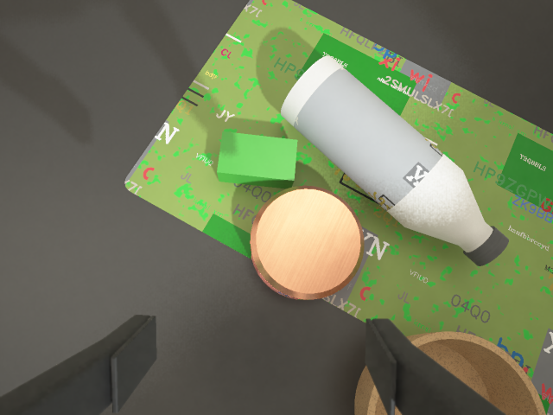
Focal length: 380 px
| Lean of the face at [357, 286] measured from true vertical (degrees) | 90 degrees |
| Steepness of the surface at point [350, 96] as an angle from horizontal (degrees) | 3 degrees |
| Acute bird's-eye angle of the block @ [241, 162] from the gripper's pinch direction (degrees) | 4 degrees |
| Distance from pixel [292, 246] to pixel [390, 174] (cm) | 8.8 cm |
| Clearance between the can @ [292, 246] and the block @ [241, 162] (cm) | 0.7 cm |
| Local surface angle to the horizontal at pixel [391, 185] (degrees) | 52 degrees |
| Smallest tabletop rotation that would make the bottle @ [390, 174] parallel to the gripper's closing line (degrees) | 43 degrees |
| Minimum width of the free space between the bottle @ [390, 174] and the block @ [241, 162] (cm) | 0.7 cm |
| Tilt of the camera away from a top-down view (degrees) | 15 degrees |
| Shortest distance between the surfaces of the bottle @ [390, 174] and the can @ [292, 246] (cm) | 2.0 cm |
